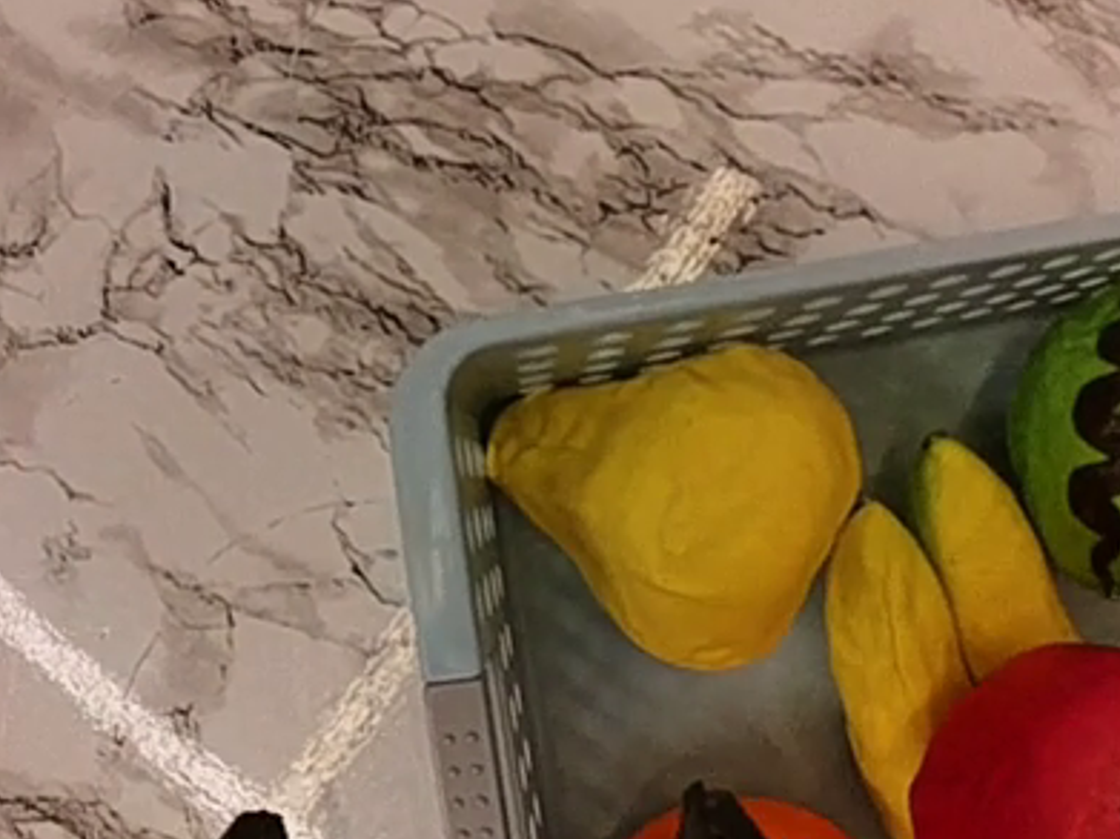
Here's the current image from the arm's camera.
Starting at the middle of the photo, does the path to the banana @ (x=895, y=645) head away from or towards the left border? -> away from
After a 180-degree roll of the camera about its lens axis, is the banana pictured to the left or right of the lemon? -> left
